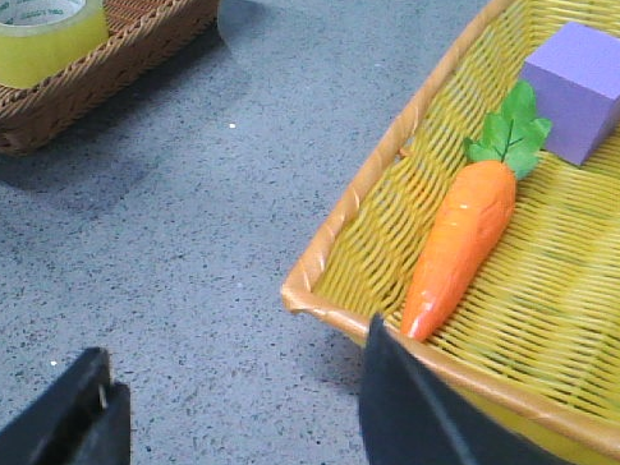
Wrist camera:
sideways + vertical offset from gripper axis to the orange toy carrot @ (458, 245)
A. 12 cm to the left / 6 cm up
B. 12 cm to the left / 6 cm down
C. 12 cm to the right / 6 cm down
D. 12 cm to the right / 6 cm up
C
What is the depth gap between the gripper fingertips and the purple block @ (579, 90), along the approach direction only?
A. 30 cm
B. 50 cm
A
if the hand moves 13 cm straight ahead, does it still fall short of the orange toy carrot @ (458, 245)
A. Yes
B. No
A
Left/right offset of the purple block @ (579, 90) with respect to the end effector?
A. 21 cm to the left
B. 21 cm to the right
B
